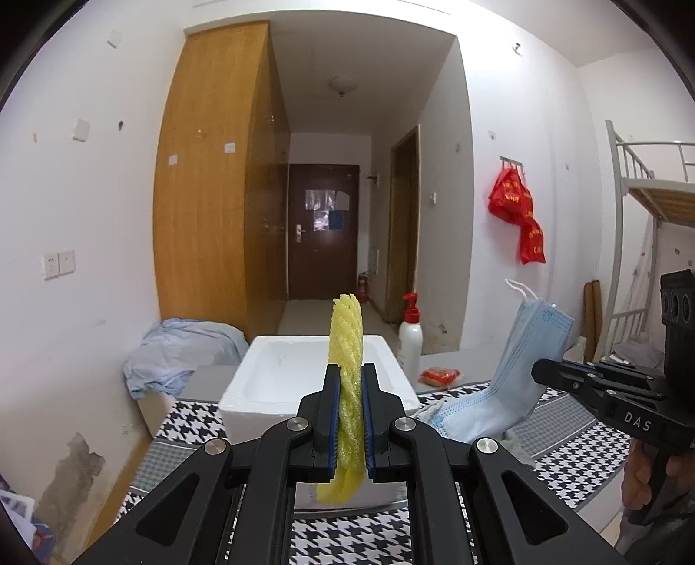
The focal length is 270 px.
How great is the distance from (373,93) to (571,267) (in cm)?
247.7

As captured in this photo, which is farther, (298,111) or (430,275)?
(298,111)

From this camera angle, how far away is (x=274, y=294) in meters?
2.57

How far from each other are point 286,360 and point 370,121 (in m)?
3.60

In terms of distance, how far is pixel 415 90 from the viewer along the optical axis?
1.85 m

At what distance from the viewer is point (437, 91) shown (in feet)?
4.87

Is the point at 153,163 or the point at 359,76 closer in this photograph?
the point at 153,163

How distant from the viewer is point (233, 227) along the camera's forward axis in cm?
129.2

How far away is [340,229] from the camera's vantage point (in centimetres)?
385.0

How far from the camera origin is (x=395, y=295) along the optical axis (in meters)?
3.02

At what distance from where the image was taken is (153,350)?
1049 mm

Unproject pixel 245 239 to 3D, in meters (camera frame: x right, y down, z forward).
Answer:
(-0.569, -0.341, 1.359)

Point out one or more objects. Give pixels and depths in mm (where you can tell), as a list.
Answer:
- yellow foam net (346,343)
- white foam box (278,370): 356 mm

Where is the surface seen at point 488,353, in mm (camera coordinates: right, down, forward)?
(381, 142, 655)

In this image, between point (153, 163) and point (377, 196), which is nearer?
point (153, 163)

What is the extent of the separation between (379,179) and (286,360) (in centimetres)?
334.6

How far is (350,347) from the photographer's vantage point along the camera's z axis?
0.415 ft

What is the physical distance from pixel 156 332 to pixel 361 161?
139.71 inches
